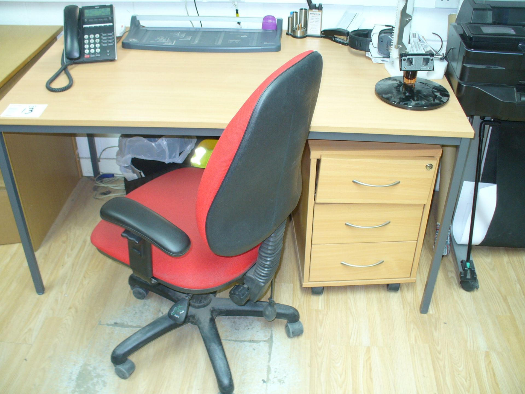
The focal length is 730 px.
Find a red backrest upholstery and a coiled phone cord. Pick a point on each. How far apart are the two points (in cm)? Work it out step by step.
Red backrest upholstery: at (259, 159), depth: about 175.7 cm
Coiled phone cord: at (58, 73), depth: about 232.8 cm
Offset across the image: about 71.2 cm
Depth offset = 232.8 - 175.7 = 57.1 cm
Distance = sqrt(offset across the image^2 + depth offset^2) = sqrt(71.2^2 + 57.1^2) = 91.3 cm
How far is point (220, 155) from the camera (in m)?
1.73
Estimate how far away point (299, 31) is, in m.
2.66
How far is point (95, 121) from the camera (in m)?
2.11
